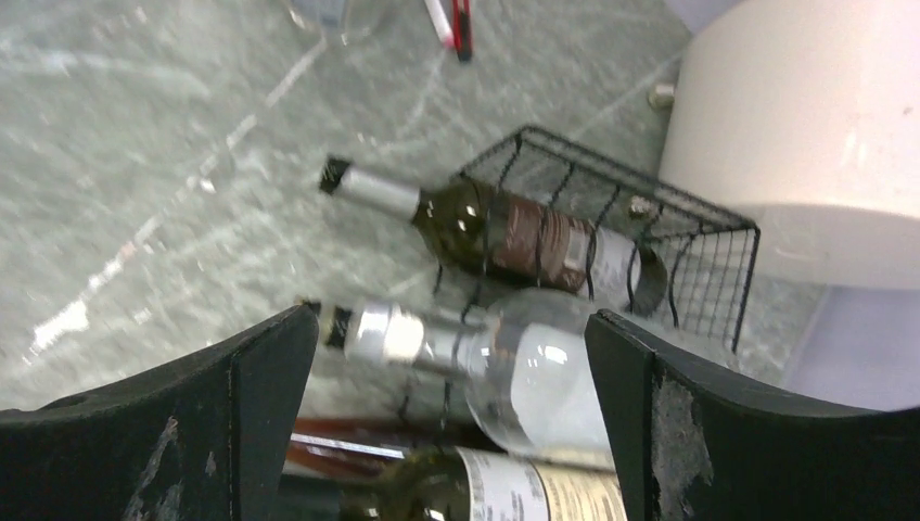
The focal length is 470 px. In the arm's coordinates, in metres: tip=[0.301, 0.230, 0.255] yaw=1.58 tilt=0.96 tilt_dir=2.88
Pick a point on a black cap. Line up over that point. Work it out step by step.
Black cap: pixel (336, 167)
Where the gripper would land: (393, 303)
Offset right in the image ≈ -0.019 m
Offset up in the image ≈ 0.087 m
Image right, in the arm's axes = (cos(yaw), sin(yaw)) = (cos(1.58), sin(1.58)) = (-0.009, 1.000)
Image up, in the arm's axes = (-sin(yaw), cos(yaw)) = (-1.000, -0.009)
Move = offset right × image right + offset up × image up = -0.019 × (-0.009, 1.000) + 0.087 × (-1.000, -0.009) = (-0.087, -0.020) m
New position = tip + move = (0.301, 0.230) + (-0.087, -0.020) = (0.214, 0.210) m
Distance to move = √((-0.087)² + (-0.020)²) = 0.089 m
Lined up before the move (within 0.02 m)? 0.089 ≥ 0.02, so no
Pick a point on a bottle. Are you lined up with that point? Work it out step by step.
Bottle: pixel (445, 212)
Where the gripper would land: (393, 303)
Offset right in the image ≈ 0.058 m
Offset up in the image ≈ 0.060 m
Image right, in the arm's axes = (cos(yaw), sin(yaw)) = (cos(1.58), sin(1.58)) = (-0.009, 1.000)
Image up, in the arm's axes = (-sin(yaw), cos(yaw)) = (-1.000, -0.009)
Move = offset right × image right + offset up × image up = 0.058 × (-0.009, 1.000) + 0.060 × (-1.000, -0.009) = (-0.061, 0.057) m
New position = tip + move = (0.301, 0.230) + (-0.061, 0.057) = (0.240, 0.287) m
Distance to move = √((-0.061)² + 0.057²) = 0.083 m
Lined up (within 0.02 m)? 0.083 ≥ 0.02, so no
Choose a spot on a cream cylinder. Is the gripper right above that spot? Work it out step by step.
Cream cylinder: pixel (793, 141)
Where the gripper would land: (393, 303)
Offset right in the image ≈ 0.249 m
Offset up in the image ≈ 0.098 m
Image right, in the arm's axes = (cos(yaw), sin(yaw)) = (cos(1.58), sin(1.58)) = (-0.009, 1.000)
Image up, in the arm's axes = (-sin(yaw), cos(yaw)) = (-1.000, -0.009)
Move = offset right × image right + offset up × image up = 0.249 × (-0.009, 1.000) + 0.098 × (-1.000, -0.009) = (-0.100, 0.248) m
New position = tip + move = (0.301, 0.230) + (-0.100, 0.248) = (0.201, 0.478) m
Distance to move = √((-0.100)² + 0.248²) = 0.267 m
Lined up (within 0.02 m)? 0.267 ≥ 0.02, so no
